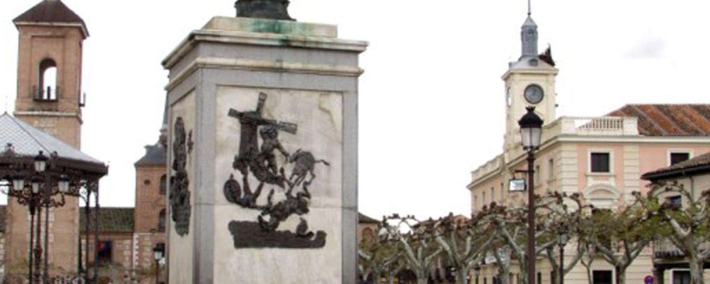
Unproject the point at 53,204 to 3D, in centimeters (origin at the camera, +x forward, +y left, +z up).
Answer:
(3709, 878, -181)

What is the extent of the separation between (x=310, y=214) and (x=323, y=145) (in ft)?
2.26

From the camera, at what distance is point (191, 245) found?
12.3m

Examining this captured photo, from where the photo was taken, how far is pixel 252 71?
12.4 meters

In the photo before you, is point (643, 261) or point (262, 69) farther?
point (643, 261)

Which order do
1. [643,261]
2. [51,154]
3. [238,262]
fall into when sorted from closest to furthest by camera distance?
[238,262] < [51,154] < [643,261]

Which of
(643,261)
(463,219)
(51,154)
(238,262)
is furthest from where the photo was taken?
(643,261)

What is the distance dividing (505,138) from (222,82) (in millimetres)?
65002

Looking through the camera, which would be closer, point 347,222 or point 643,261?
point 347,222

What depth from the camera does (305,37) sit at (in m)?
12.6

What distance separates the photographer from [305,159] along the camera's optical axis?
1255 cm

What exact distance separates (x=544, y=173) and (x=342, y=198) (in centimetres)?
5525

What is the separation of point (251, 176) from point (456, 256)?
29.2m

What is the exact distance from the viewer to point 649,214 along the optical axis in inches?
1320

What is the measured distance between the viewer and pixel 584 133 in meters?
62.7

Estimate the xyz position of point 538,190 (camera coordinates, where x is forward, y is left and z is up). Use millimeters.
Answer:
(68596, -9719, -2566)

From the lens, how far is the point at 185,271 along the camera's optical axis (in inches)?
495

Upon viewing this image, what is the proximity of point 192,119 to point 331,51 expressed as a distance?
1.53 m

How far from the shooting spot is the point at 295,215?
1250 centimetres

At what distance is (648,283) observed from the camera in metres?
51.1

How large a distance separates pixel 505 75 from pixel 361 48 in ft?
208

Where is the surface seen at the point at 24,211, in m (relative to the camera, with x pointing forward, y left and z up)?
(77.26, 20.04, -4.19)

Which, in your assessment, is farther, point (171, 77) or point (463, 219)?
point (463, 219)
